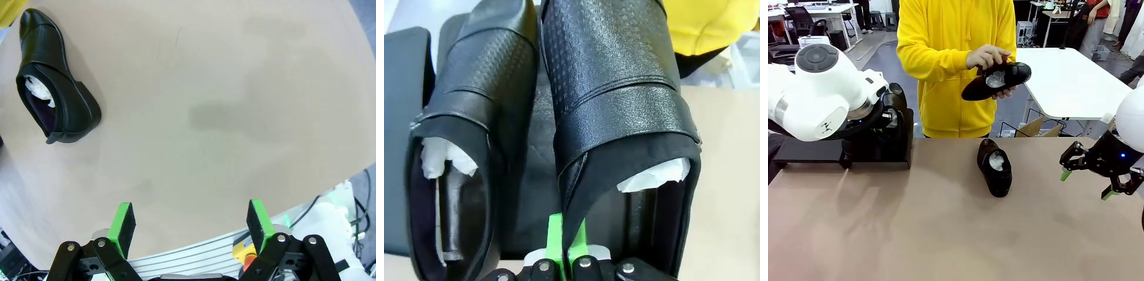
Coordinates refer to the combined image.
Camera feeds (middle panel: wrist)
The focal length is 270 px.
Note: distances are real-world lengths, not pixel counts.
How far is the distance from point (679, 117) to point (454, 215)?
7.13 inches

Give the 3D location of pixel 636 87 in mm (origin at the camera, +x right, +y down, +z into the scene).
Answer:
(26, -22, 107)

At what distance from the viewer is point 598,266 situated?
0.097m

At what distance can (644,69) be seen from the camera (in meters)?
0.111

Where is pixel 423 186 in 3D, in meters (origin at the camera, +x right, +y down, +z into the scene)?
(-0.115, 0.034, 0.186)

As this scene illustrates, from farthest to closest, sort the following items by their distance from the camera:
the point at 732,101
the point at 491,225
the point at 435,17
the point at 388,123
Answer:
1. the point at 435,17
2. the point at 732,101
3. the point at 388,123
4. the point at 491,225

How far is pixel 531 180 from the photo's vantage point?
248 millimetres

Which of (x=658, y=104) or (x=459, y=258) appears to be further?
(x=459, y=258)

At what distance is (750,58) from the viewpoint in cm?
138.0

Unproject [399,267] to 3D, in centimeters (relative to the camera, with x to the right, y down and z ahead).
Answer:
(-23.8, 17.3, 29.1)

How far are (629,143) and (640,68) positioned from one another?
0.034 meters

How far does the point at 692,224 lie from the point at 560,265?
0.268 meters

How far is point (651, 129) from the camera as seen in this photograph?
10.1cm

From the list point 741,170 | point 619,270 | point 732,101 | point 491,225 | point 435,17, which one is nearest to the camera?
point 619,270

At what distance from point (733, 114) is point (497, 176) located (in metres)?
0.352

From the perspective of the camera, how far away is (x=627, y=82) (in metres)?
0.108

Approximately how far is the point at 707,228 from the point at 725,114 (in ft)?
0.547

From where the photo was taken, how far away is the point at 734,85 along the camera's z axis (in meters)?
1.360

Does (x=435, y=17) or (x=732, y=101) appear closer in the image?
(x=732, y=101)

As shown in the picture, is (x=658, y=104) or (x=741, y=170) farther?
(x=741, y=170)

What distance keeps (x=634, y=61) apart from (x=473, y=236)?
0.568ft

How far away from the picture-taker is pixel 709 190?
0.325 meters

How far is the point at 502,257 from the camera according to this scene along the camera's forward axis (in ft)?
0.778
